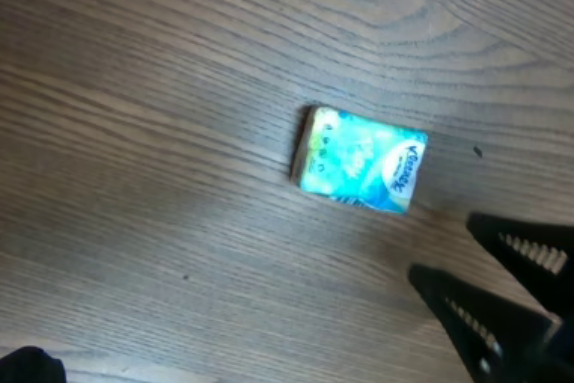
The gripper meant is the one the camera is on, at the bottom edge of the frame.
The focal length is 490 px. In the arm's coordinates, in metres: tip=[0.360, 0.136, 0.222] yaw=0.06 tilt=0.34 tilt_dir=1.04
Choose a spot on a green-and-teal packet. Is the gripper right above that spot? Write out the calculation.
Green-and-teal packet: pixel (357, 156)
Spot straight below the gripper: (221, 196)
Error right in the image ≈ 0.081 m
Error up in the image ≈ 0.028 m
Image right, in the arm's axes = (cos(yaw), sin(yaw)) = (cos(0.06), sin(0.06)) = (0.998, 0.060)
Image up, in the arm's axes = (-sin(yaw), cos(yaw)) = (-0.060, 0.998)
Move = error right × image right + error up × image up = 0.081 × (0.998, 0.060) + 0.028 × (-0.060, 0.998) = (0.079, 0.033) m
New position = tip + move = (0.360, 0.136) + (0.079, 0.033) = (0.439, 0.169) m
Distance to move = √(0.079² + 0.033²) = 0.086 m
Lined up (within 0.02 m)? 0.086 ≥ 0.02, so no
